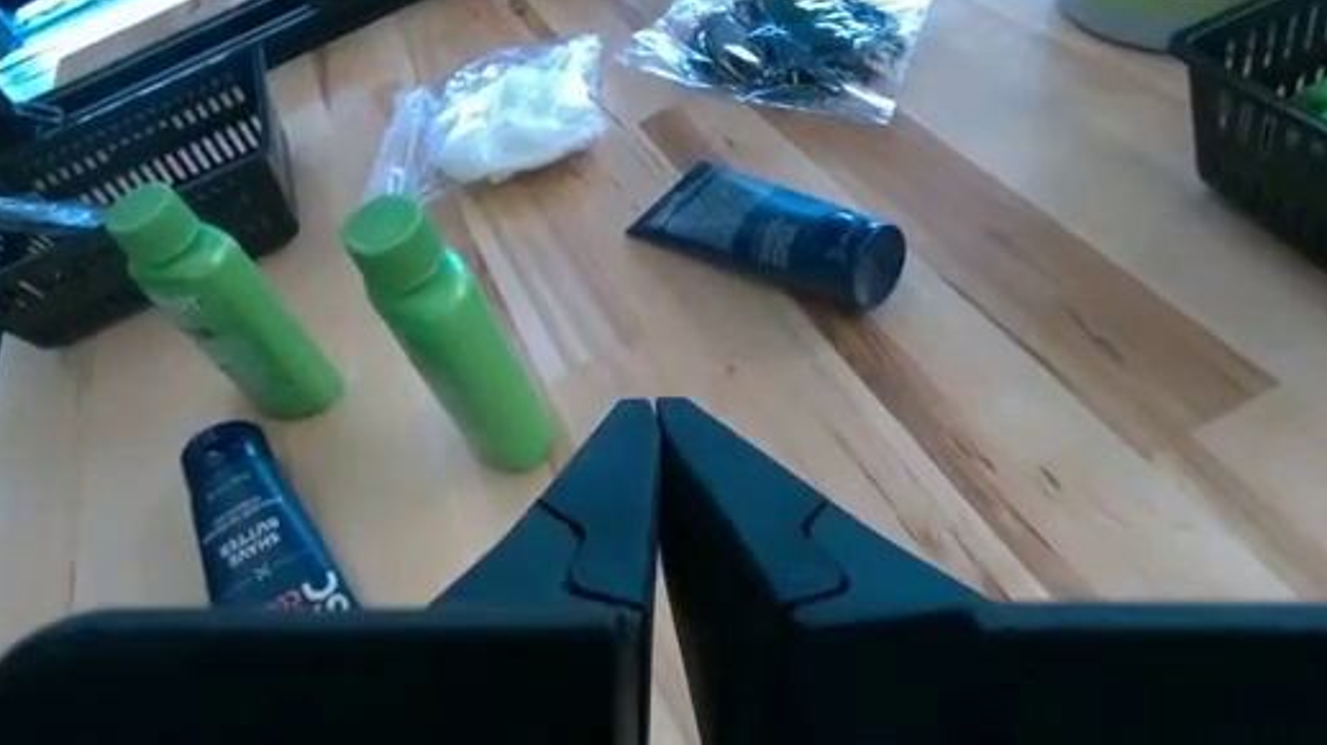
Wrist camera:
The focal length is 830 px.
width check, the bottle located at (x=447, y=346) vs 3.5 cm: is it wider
No
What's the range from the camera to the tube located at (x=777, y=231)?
About 27.6 cm
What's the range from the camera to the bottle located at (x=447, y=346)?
About 22.1 cm
